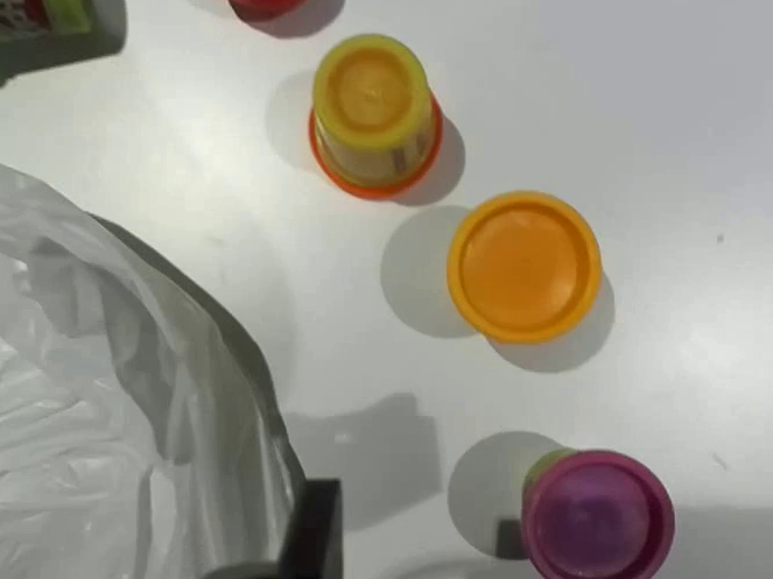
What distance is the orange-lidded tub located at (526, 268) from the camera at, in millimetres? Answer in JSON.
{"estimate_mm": 282}
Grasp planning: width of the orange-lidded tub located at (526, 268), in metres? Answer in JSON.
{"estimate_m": 0.050}
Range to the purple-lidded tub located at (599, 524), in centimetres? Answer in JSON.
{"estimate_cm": 28.2}
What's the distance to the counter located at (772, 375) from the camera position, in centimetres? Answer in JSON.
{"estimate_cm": 33.8}
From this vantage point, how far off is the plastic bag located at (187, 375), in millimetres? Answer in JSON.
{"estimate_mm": 280}
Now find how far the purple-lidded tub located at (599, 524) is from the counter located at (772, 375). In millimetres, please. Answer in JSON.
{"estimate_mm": 110}
